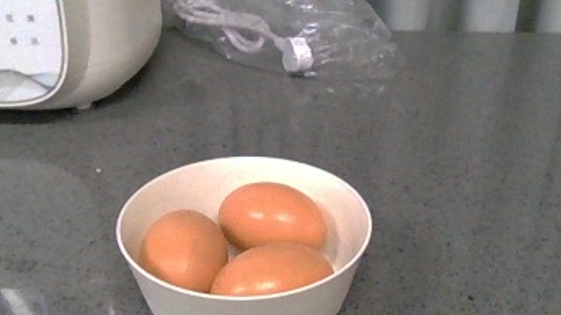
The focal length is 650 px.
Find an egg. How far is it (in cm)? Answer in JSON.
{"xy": [273, 268], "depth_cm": 27.7}
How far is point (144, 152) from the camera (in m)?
0.465
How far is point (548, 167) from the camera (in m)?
0.442
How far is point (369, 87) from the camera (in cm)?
57.6
